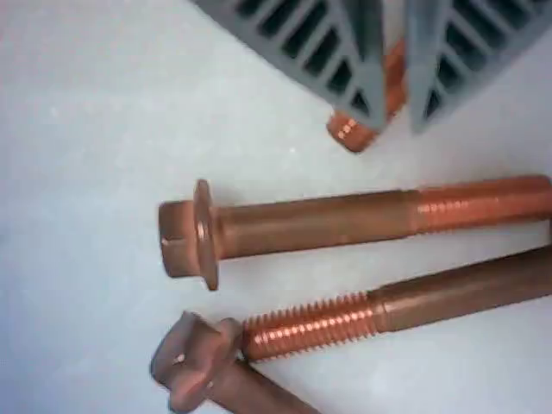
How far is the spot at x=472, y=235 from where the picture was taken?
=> 160 mm from the camera.
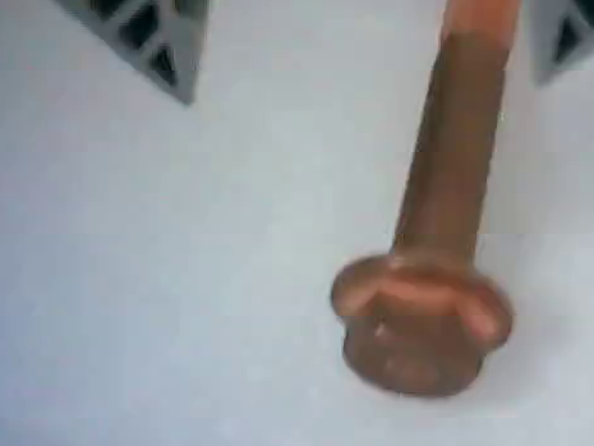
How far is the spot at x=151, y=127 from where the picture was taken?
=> 156 mm from the camera.
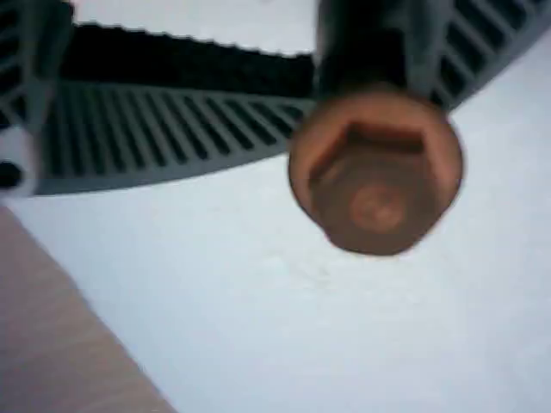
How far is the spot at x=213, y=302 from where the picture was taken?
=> 240 mm from the camera.
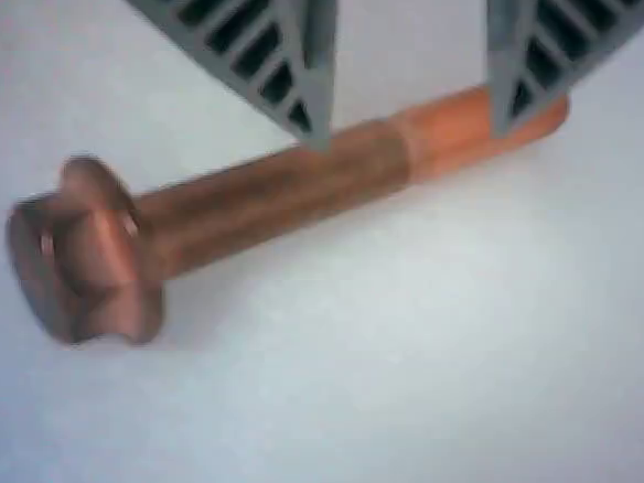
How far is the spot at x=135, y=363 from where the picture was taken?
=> 177 mm from the camera.
